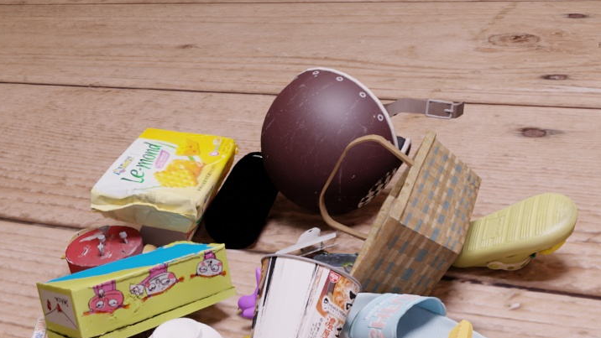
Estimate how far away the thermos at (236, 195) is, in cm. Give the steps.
Opposite edges: (261, 153), (210, 237)
True span across the line of sight: about 15.9 cm
Apparent span = sqrt((261 - 210)^2 + (237 - 153)^2) = 98 px
Focal length: about 770 px
Depth = focal length * true span / apparent span = 770 * 15.9 / 98 = 124.9 cm
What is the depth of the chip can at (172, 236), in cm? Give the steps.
Opposite edges: (140, 231), (222, 183)
True span across the line of sight: about 15.5 cm
Apparent span = sqrt((222 - 140)^2 + (231 - 183)^2) = 95 px
Depth = focal length * true span / apparent span = 770 * 15.5 / 95 = 125.6 cm
